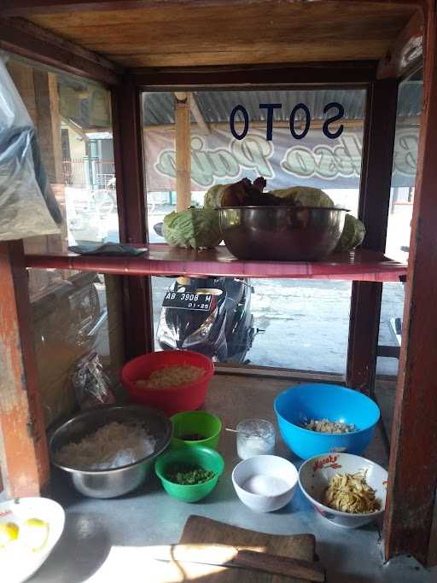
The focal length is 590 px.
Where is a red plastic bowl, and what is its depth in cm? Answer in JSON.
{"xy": [169, 394], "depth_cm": 131.0}
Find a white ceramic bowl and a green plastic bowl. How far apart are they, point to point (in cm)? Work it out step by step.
White ceramic bowl: pixel (340, 465), depth ≈ 111.5 cm
Green plastic bowl: pixel (193, 459), depth ≈ 116.5 cm
Gap in the image plane ≈ 28.1 cm
Depth gap = 116.5 − 111.5 = 5.0 cm
Distance = √(gap in the image plane² + depth gap²) = √(28.1² + 5.0²) = 28.5 cm
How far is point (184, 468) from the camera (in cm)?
115.4
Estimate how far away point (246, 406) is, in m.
1.433
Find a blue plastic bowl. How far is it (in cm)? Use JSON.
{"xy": [329, 410], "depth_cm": 133.0}
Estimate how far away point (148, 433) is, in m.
1.226
